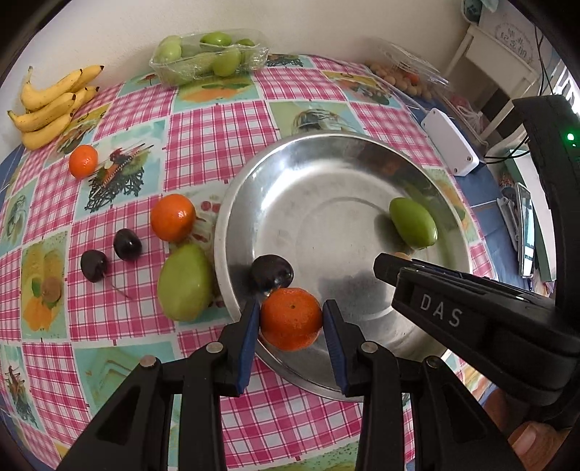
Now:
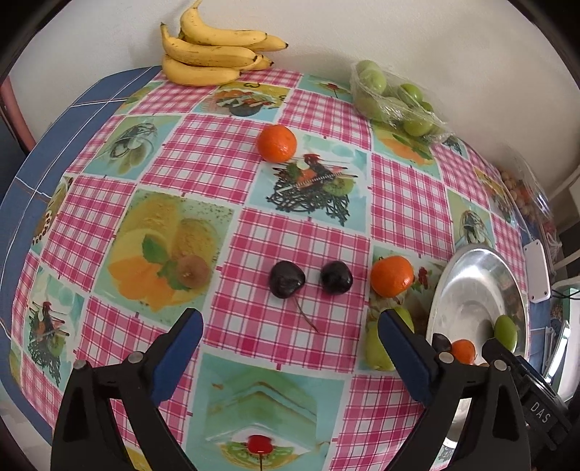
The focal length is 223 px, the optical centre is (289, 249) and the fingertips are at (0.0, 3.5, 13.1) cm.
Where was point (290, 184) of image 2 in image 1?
[99, 186]
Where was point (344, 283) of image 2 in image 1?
[128, 246]
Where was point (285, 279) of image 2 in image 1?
[88, 265]
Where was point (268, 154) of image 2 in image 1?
[76, 173]
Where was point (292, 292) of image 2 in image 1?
[99, 273]
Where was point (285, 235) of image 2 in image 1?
[96, 230]
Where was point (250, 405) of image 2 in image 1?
[111, 383]
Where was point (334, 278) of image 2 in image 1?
[120, 246]
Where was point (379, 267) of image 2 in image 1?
[153, 216]
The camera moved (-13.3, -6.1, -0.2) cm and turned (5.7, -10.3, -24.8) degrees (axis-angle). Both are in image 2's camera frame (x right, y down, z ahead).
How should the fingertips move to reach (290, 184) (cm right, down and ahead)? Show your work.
Same point in image 1: (99, 186)
Lens distortion: too large to triangulate
Depth ≈ 21.5 cm
Right of the camera ≈ 0.2 cm
Down from the camera ≈ -6.5 cm
From the fingertips = (right, down, depth) - fingertips = (0.2, -6.5, 21.5) - (0.0, 3.5, 13.1) = (0.2, -10.0, 8.4) cm
Between the fingers? no
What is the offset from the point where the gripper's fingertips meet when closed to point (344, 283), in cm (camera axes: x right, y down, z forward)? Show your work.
Same point in image 1: (128, 246)
Lens distortion: too large to triangulate
Depth ≈ 16.3 cm
Right of the camera ≈ 4.2 cm
Down from the camera ≈ 2.6 cm
From the fingertips = (right, down, depth) - fingertips = (4.2, 2.6, 16.3) - (0.0, 3.5, 13.1) = (4.2, -0.9, 3.2) cm
Between the fingers? no
